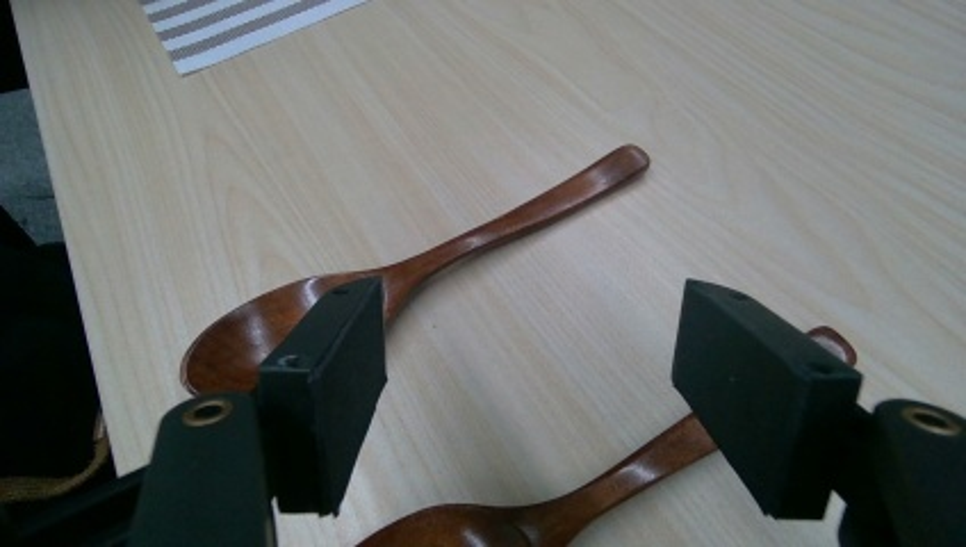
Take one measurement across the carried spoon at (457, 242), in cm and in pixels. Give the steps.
Real size ≈ 18.3 cm
Edges: (184, 377), (644, 151)
Apparent size = √((644 - 184)² + (377 - 151)²) = 513 px
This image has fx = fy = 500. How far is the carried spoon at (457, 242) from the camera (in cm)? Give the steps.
Distance from the camera = focal length · real size / apparent size = 500 · 18.3 / 513 = 17.8 cm
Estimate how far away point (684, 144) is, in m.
0.211
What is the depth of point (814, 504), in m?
0.071
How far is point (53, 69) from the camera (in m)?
0.266
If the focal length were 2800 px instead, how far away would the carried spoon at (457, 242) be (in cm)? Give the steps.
Distance from the camera = focal length · real size / apparent size = 2800 · 18.3 / 513 = 99.9 cm
